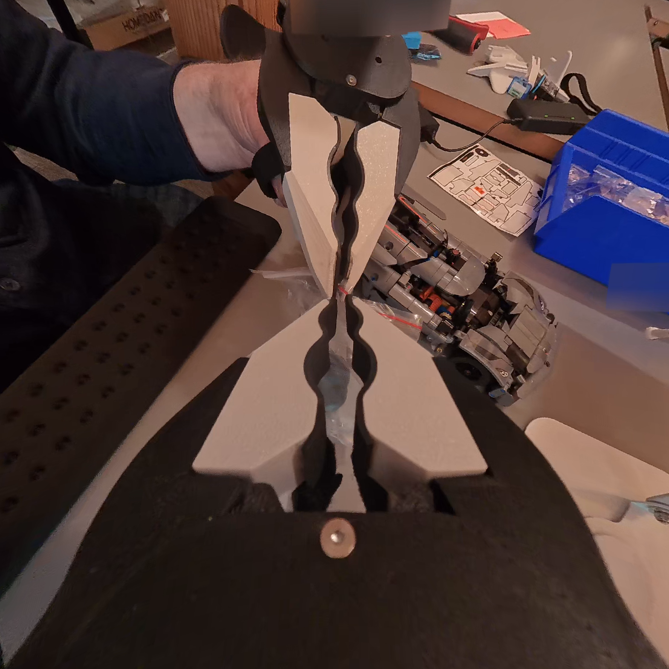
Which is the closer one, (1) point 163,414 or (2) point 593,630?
(2) point 593,630

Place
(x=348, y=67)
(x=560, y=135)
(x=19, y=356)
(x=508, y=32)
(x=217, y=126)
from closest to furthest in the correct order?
(x=348, y=67)
(x=217, y=126)
(x=19, y=356)
(x=560, y=135)
(x=508, y=32)

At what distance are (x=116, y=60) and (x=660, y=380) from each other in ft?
2.148

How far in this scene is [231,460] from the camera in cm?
6.6

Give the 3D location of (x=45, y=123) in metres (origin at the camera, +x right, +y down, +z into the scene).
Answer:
(-0.274, -0.201, 0.291)

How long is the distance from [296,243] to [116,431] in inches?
10.13

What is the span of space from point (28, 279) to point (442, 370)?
0.366m

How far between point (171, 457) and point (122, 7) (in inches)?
96.77

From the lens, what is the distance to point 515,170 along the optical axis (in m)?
0.487

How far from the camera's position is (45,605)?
0.209 meters

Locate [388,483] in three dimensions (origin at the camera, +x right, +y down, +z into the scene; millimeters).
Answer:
(13, 36, 75)

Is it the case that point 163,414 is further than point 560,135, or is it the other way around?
point 560,135

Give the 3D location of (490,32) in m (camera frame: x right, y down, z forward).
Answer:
(0.346, -0.671, 0.650)

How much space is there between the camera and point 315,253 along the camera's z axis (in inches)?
5.96

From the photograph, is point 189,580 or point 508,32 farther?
point 508,32

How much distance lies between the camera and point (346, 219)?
16.4cm

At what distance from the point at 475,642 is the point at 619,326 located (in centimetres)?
47.9

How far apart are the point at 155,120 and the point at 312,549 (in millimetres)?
348

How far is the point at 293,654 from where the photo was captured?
0.039 metres

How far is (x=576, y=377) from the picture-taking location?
1.092 ft

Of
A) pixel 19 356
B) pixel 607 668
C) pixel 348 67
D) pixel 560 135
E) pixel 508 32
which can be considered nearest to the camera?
pixel 607 668

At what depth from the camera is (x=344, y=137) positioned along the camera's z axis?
180mm

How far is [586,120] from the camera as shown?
48.2 cm
